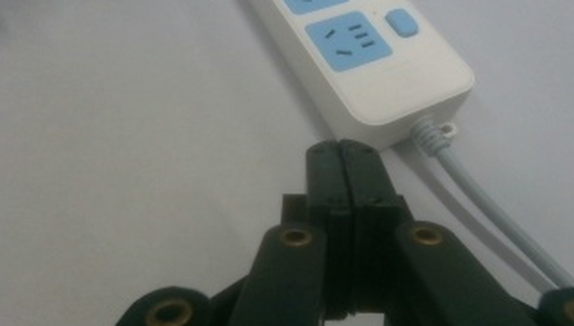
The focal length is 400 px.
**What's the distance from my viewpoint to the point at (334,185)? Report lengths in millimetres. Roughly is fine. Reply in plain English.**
Roughly 90 millimetres.

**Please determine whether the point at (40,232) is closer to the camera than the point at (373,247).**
No

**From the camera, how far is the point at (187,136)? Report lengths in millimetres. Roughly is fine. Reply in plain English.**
197 millimetres or so.

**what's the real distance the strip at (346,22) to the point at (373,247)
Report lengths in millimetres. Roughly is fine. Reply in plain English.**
Roughly 148 millimetres in a straight line.

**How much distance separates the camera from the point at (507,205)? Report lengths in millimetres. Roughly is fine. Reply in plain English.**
Approximately 188 millimetres.

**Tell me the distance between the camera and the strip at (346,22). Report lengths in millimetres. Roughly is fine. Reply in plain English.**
Estimated at 199 millimetres.

